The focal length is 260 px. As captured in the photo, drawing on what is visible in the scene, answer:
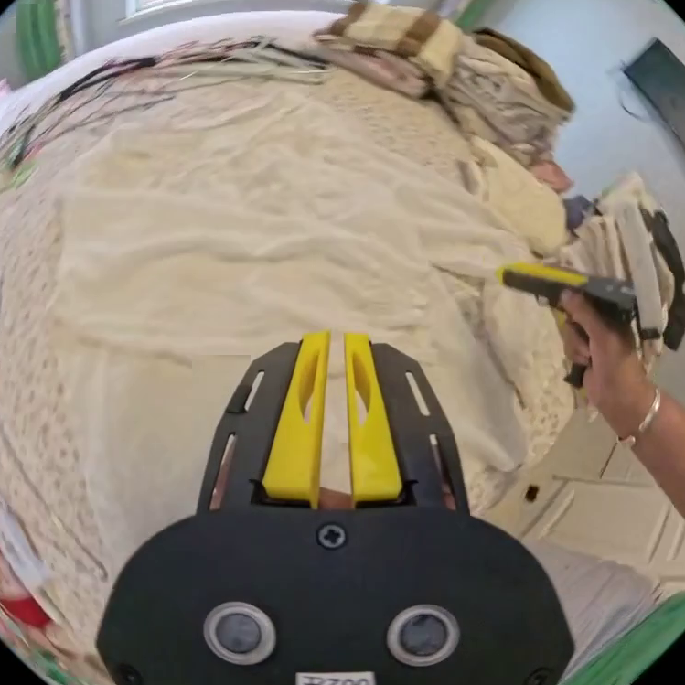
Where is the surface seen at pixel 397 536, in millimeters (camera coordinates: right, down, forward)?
(12, 43, 47)

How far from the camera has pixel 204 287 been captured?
26.7 cm

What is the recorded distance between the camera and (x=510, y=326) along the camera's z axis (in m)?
0.384

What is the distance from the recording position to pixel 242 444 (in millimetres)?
71

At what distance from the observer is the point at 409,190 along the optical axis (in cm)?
40.8

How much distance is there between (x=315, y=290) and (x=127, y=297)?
0.230 metres

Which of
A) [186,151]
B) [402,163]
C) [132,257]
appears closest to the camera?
[132,257]

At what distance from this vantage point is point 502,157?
15.68 inches

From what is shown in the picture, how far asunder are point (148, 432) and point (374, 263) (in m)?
0.342

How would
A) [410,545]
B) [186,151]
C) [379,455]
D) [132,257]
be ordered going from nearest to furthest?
[410,545] < [379,455] < [132,257] < [186,151]

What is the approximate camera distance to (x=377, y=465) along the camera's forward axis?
0.068m

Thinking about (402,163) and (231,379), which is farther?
(402,163)

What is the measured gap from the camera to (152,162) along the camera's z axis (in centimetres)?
27.4

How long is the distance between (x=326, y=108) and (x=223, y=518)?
0.616m

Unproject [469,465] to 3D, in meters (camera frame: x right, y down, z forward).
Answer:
(0.178, 0.173, 0.314)

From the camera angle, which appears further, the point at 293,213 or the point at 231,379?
the point at 293,213

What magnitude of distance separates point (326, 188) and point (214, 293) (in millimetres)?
227

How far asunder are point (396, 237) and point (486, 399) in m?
0.273

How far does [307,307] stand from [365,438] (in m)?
0.238

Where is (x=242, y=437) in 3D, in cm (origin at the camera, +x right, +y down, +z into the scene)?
(-3.0, 2.9, 7.3)

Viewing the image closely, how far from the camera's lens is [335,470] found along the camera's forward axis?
257 millimetres

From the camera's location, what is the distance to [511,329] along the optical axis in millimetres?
382

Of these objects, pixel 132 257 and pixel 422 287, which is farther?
pixel 422 287
